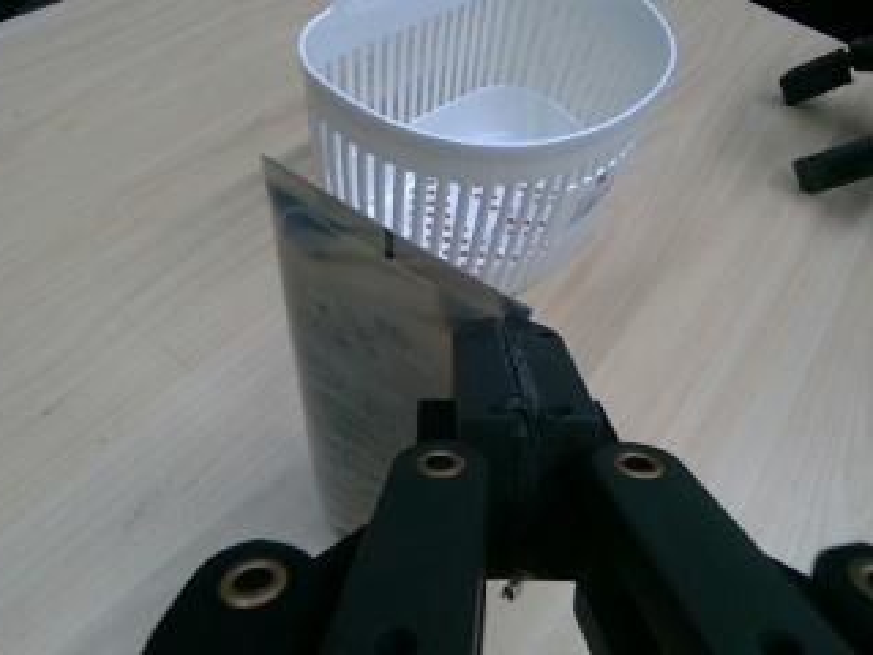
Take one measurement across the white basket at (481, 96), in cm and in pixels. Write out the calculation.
True size ~ 12.2 cm
Edges: (315, 146), (631, 146)
Size in pixels = 631 - 315 = 316 px
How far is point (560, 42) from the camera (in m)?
0.303
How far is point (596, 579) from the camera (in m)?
0.076
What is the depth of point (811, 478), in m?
0.252
